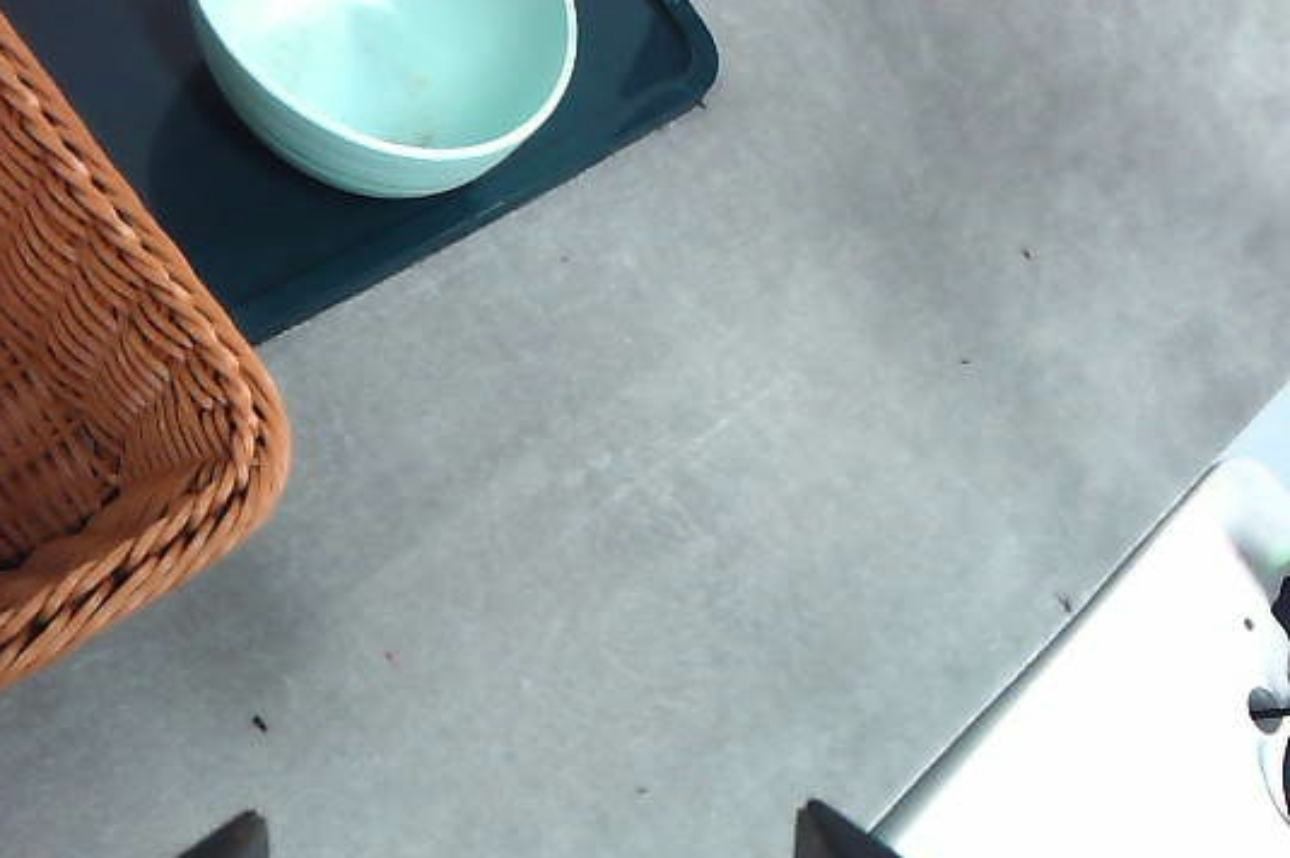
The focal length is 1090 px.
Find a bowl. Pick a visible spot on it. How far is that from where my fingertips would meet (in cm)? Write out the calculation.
Where the fingertips would meet: at (545, 837), depth ≈ 12.3 cm
Bowl: at (389, 83), depth ≈ 38.4 cm
Ahead = object depth - fingertip depth = 38.4 - 12.3 = 26.1 cm
Right of the fingertips ≈ -5.2 cm
Down from the fingertips ≈ -20.2 cm
Distance = √(ahead² + right² + down²) = √(26.1² + (-5.2)² + (-20.2)²) = 33.4 cm
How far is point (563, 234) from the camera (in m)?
0.399
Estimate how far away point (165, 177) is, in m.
0.345
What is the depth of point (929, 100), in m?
0.492
